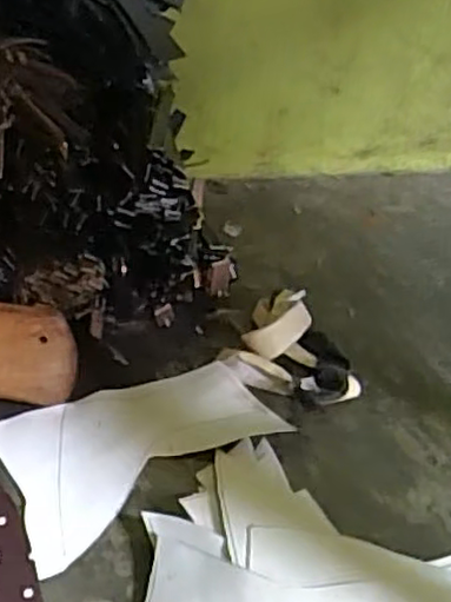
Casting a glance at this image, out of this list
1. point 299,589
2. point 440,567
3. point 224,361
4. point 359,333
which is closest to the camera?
point 299,589

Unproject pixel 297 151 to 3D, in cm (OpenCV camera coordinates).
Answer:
(9.0, -19.5, 103.6)

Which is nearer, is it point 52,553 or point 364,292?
point 52,553

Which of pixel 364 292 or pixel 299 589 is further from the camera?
pixel 364 292

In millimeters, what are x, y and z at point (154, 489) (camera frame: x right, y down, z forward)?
(-56, 144, 601)

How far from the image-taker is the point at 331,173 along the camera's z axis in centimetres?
106.9

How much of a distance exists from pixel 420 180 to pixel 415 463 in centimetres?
52.4

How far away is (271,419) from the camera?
664 millimetres

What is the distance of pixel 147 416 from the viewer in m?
0.661

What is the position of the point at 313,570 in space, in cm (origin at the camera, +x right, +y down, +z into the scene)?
(5.5, 17.4, 52.7)

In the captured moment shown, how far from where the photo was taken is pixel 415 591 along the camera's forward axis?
0.527m

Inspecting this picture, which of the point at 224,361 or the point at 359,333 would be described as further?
the point at 359,333

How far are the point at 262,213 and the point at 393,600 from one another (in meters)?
0.534

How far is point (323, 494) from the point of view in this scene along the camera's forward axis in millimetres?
621

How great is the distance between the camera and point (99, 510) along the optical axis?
1.889ft

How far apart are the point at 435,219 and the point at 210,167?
0.281 meters

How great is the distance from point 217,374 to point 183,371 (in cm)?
3.1

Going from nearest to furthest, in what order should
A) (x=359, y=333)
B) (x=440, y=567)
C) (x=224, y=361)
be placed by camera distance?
(x=440, y=567)
(x=224, y=361)
(x=359, y=333)

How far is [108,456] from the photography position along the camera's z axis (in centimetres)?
62.2

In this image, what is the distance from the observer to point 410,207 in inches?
40.20

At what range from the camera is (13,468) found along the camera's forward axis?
23.42 inches

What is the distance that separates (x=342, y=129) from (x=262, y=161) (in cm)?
11.1

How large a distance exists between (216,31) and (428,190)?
370 millimetres
